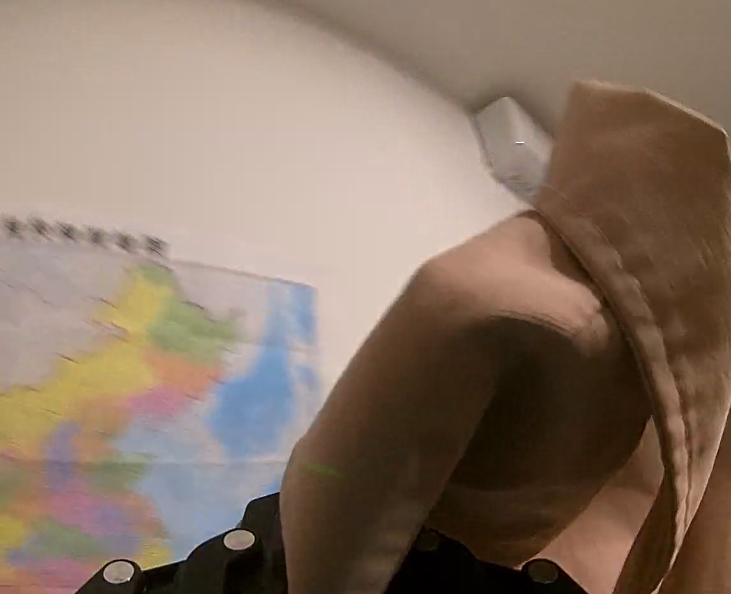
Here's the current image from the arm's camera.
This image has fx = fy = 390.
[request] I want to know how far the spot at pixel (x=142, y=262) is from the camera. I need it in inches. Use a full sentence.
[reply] The camera sees the spot at pixel (x=142, y=262) at a depth of 19.7 inches.
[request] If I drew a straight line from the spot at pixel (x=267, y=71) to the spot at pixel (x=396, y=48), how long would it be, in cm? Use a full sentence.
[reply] The distance of the spot at pixel (x=267, y=71) from the spot at pixel (x=396, y=48) is about 70.1 centimeters.
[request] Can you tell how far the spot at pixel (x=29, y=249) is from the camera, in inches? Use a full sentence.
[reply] The estimated depth of the spot at pixel (x=29, y=249) from the camera is 15.5 inches.
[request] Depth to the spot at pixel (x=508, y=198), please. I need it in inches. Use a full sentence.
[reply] In camera coordinates, the spot at pixel (x=508, y=198) has a depth of 56.3 inches.
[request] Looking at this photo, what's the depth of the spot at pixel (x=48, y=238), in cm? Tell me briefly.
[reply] The spot at pixel (x=48, y=238) sits 41.6 centimeters from the camera.
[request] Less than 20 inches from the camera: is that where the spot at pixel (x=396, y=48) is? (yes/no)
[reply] no
